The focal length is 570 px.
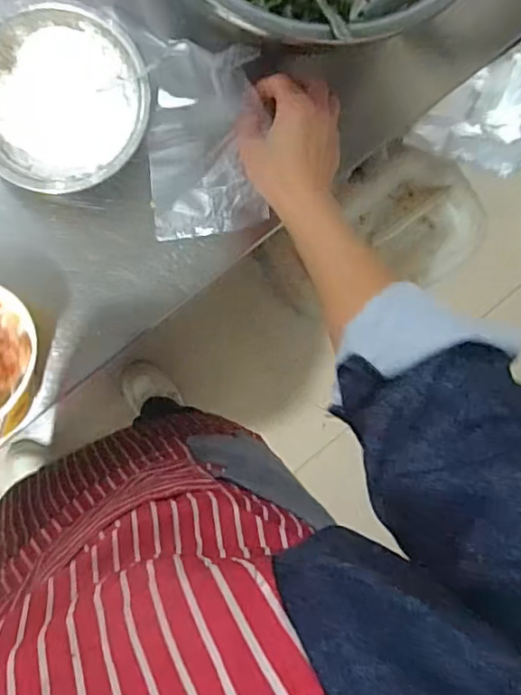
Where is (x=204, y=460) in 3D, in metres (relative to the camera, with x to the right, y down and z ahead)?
(-0.064, 0.111, 0.575)

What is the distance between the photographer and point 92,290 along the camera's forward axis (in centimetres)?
48.6

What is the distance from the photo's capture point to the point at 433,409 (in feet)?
1.09

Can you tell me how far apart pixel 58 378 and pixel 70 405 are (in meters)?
0.84

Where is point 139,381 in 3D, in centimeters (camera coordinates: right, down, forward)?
(-28.4, 7.2, 124.0)

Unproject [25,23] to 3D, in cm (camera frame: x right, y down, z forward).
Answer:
(-19.1, -26.1, 42.0)

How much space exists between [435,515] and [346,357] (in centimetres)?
11.0

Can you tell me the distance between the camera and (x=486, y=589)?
246 mm

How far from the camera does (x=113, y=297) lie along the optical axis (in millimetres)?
496

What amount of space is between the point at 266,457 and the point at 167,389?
662 mm

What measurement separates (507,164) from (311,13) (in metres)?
0.50

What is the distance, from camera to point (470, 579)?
0.827 ft

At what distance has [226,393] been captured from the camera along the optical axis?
4.794 ft

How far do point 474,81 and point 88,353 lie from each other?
0.61 metres

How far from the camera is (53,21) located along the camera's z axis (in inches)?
16.70

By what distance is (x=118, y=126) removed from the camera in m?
0.46

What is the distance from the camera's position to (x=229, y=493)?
43.2 centimetres
